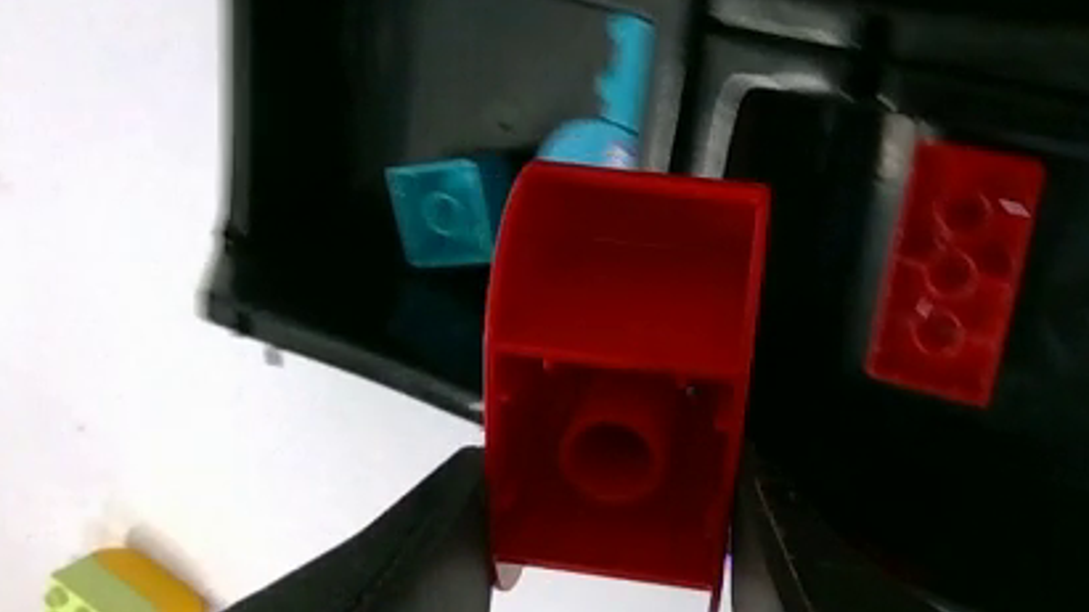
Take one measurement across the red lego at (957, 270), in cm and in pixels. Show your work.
True size ≈ 3.2 cm
Opposite edges: (891, 254), (1019, 286)
Size in pixels = √((1019 − 891)² + (286 − 254)²) = 132 px
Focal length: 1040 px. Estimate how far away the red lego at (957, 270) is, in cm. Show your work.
Distance from the camera = focal length × true size / size in pixels = 1040 × 3.2 / 132 = 25.2 cm
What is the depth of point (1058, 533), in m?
0.266
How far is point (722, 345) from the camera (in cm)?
13.1
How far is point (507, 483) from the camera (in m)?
0.141
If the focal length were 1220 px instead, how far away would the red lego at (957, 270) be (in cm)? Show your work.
Distance from the camera = focal length × true size / size in pixels = 1220 × 3.2 / 132 = 29.6 cm
